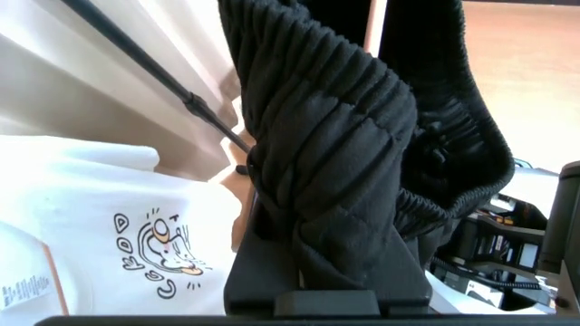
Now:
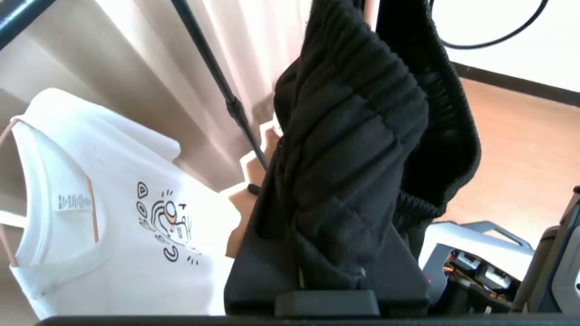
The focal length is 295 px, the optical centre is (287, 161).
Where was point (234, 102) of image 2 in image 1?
[191, 100]
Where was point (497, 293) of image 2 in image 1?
[503, 217]
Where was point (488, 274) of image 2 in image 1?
[493, 201]
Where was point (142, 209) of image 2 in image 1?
[125, 245]
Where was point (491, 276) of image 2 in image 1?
[496, 203]
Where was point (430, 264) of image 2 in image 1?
hidden
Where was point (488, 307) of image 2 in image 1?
[500, 236]
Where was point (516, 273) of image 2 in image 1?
[520, 195]
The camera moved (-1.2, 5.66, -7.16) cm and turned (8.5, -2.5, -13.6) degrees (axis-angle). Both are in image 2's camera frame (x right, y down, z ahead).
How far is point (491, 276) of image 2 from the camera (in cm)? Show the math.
Match in image 1: (496, 203)
Lens distortion: small
With the camera's turn undone = (496, 203) rotated by (-8.5, 2.5, 13.6) degrees = (504, 305)
Disparity in y = 305 - 276 = 29 px
Pixels from centre = 305 - 161 = 144 px
Depth = (focal length · move down - pixels from centre · move ahead) / disparity = (295 · 5.66 - 144 · (-7.16)) / 29 = (1669.7 - (-1031.04)) / 29 = 2700.74 / 29 = 93.1 cm
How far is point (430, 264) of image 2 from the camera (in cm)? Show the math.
Match in image 1: hidden, so can't triangulate
Estimated depth ≈ 94.4 cm
